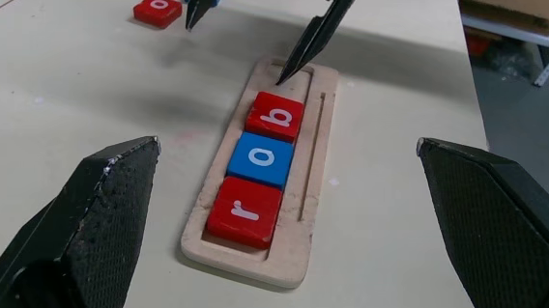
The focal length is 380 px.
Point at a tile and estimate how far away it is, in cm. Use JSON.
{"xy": [246, 206], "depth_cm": 18.9}
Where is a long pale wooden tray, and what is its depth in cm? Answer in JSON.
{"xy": [280, 266], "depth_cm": 17.4}
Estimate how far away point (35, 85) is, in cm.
24.9
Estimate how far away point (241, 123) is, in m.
0.24
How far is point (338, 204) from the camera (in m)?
0.21
